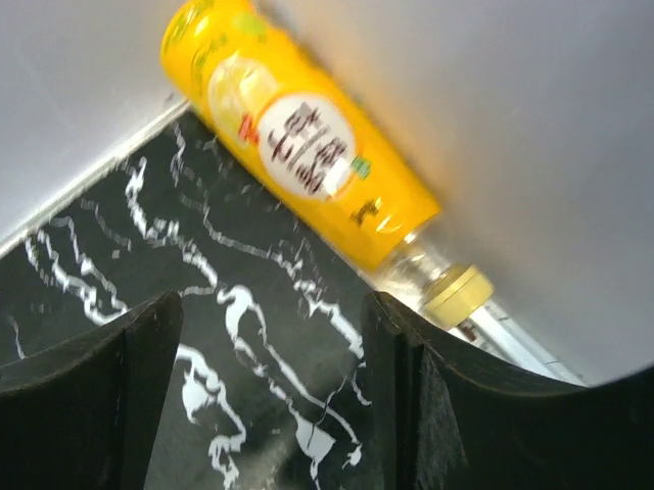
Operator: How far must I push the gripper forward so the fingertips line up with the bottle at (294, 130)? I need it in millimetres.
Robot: Approx. 99 mm.
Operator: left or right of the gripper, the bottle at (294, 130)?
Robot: Right, I think.
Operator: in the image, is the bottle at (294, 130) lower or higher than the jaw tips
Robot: In the image, the bottle at (294, 130) appears higher than the jaw tips.
